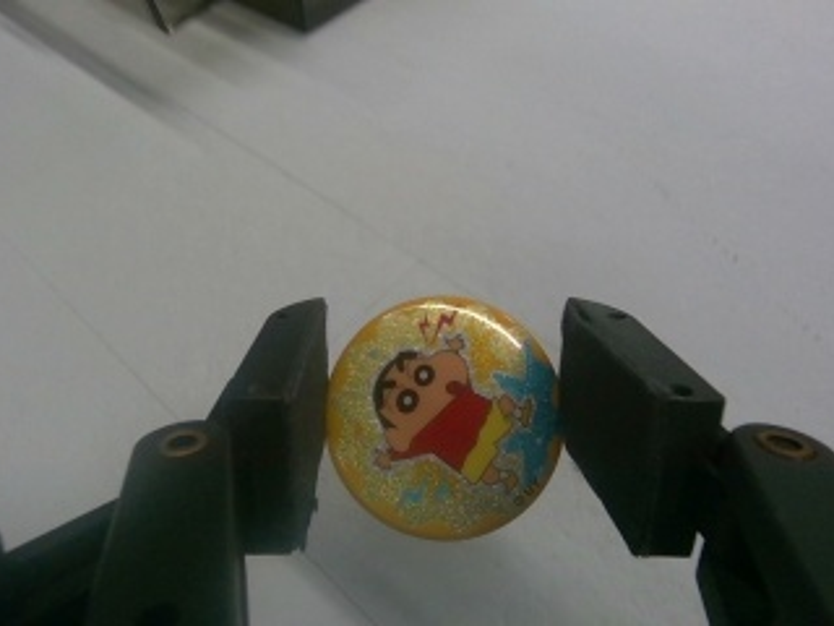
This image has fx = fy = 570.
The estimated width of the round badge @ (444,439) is 3.5 cm.
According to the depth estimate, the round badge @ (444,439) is 8.5 cm from the camera.
